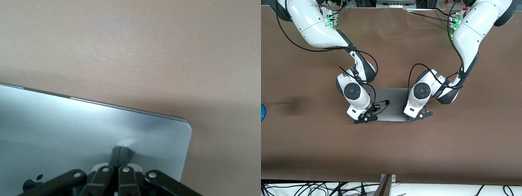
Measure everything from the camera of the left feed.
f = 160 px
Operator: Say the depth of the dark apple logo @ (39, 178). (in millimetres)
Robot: 180 mm
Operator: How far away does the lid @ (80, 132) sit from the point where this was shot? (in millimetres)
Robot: 169 mm
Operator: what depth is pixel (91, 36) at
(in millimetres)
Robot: 167 mm
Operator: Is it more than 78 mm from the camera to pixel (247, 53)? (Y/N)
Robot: Y
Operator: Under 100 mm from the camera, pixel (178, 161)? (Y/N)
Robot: N
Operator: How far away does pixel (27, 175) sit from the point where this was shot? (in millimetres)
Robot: 181 mm
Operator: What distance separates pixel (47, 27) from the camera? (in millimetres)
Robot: 170 mm
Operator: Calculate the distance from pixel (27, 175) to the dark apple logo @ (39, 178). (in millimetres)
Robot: 14 mm
